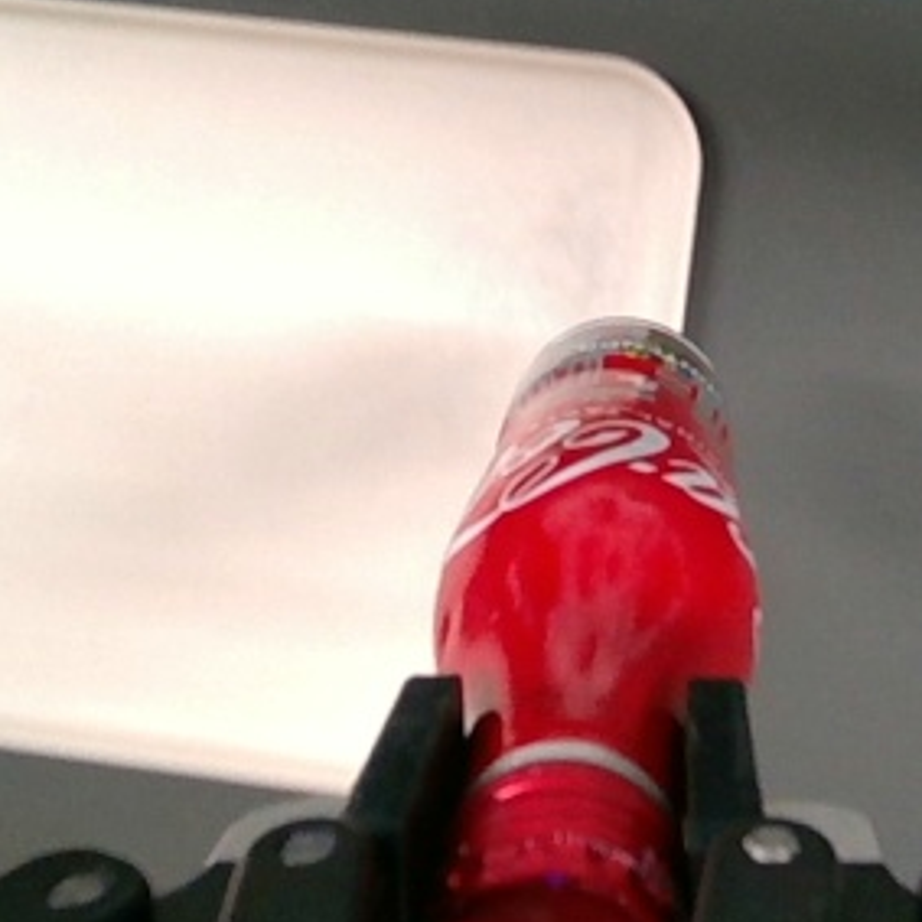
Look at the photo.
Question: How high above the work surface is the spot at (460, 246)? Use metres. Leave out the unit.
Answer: 0.000

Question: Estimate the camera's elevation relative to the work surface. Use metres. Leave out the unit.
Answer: 0.433

